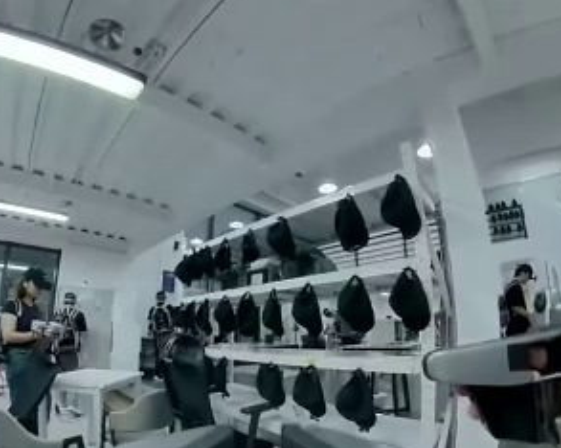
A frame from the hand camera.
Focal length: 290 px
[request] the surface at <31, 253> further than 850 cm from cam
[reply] no
